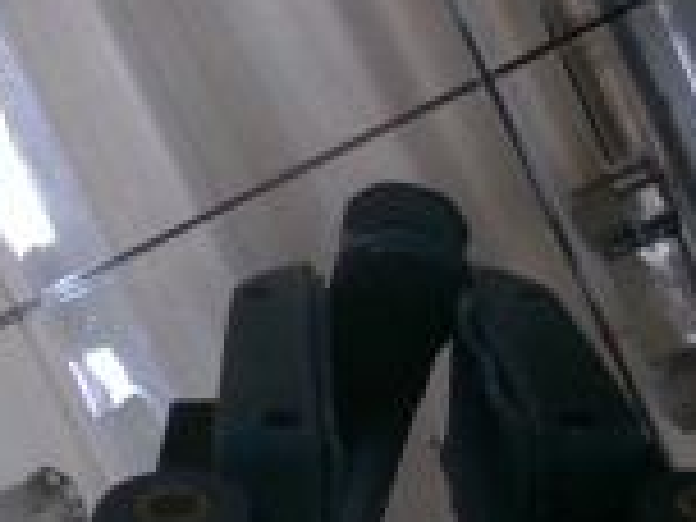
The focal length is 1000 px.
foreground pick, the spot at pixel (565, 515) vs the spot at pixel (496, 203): The spot at pixel (565, 515)
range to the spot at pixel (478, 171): 15 centimetres
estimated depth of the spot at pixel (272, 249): 15 centimetres
